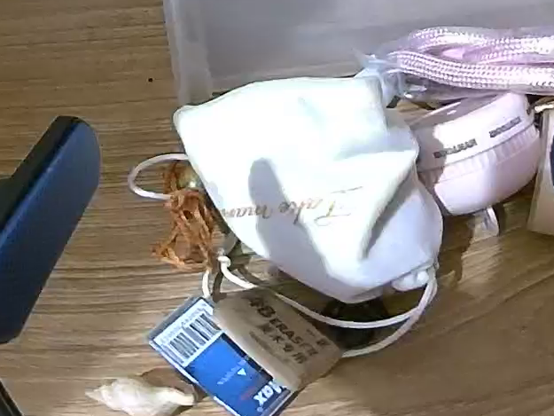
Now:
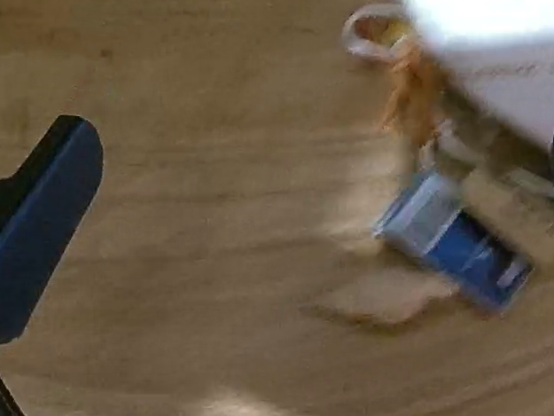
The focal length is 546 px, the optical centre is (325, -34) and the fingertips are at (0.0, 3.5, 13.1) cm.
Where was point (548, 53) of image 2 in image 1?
[275, 195]
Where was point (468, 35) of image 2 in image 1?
[217, 181]
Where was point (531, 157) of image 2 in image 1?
[294, 286]
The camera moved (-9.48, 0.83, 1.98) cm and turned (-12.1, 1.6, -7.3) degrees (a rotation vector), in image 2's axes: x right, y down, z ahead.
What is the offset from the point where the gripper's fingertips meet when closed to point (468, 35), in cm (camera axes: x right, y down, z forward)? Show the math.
Match in image 1: (217, 181)
Lens distortion: large, but it mostly cancels out here
Without the rotation = (217, 181) rotated by (12.1, -1.6, 7.3) degrees = (189, 42)
Disparity in x = 189 − 468 = -279 px
Pixels from centre = 189 − 325 = -136 px
Depth = (focal length × move right − pixels from centre × move ahead) ÷ disparity = (546 × (-9.48) − (-136) × 1.98) ÷ (-279) = (-5176.08 − (-269.28)) ÷ (-279) = -4906.8 ÷ (-279) = 17.6 cm
Right of the camera = (x − centre x) × depth ÷ focal length = (468 − 325) × 17.6 ÷ 546 = 4.6 cm
Down from the camera = (y − centre y) × depth ÷ focal length = (35 − (-34)) × 17.6 ÷ 546 = 2.2 cm
From the fingertips = (right, down, depth) − fingertips = (4.6, 2.2, 17.6) − (0.0, 3.5, 13.1) = (4.6, -1.3, 4.5) cm
Is that point where the fingertips would close? no
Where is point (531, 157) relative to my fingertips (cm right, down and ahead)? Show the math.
Match in image 1: (294, 286)
Lens distortion: too large to triangulate
Depth ≈ 17.1 cm
Right of the camera ≈ 7.1 cm
Down from the camera ≈ 6.6 cm
From the fingertips = (right, down, depth) − fingertips = (7.1, 6.6, 17.1) − (0.0, 3.5, 13.1) = (7.1, 3.1, 4.0) cm
Is that point where the fingertips would close? no
